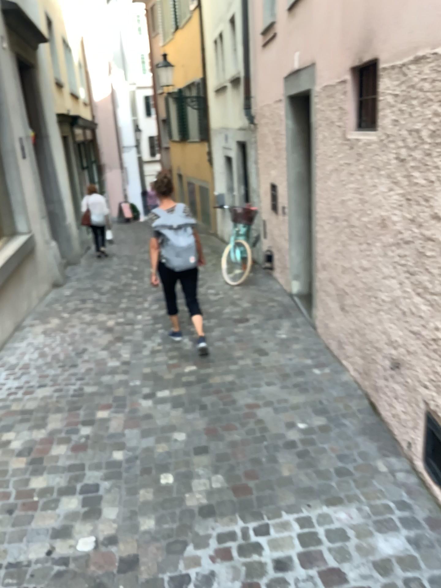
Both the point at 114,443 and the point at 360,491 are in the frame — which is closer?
the point at 360,491

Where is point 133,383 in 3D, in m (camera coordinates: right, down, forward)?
(-0.65, 0.73, 3.78)

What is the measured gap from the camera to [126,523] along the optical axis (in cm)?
225

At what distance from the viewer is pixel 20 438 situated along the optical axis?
3010mm

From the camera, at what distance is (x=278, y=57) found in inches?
179

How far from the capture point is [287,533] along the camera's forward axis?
2.11 metres

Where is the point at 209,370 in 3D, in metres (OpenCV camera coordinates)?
(-0.08, 0.65, 3.94)

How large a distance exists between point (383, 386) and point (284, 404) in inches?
28.7

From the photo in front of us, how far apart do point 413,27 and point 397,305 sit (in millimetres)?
1230

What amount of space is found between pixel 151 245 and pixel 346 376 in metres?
1.89

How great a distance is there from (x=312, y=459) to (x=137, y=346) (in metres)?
2.37

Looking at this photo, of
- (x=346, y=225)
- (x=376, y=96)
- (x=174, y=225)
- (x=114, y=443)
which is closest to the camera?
(x=376, y=96)

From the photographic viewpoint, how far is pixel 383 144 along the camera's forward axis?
8.06ft

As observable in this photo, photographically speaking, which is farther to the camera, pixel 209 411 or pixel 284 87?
pixel 284 87

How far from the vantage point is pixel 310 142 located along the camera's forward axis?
411 cm

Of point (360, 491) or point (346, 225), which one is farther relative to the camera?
point (346, 225)

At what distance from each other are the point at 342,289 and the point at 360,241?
57cm

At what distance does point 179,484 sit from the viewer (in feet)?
8.22

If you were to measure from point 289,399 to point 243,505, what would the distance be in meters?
1.07

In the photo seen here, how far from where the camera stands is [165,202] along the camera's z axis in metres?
4.20

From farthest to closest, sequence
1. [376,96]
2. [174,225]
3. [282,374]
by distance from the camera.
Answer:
[174,225]
[282,374]
[376,96]

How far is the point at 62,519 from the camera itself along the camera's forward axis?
2.30m

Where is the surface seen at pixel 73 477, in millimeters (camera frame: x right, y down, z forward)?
(-765, 997, 2611)
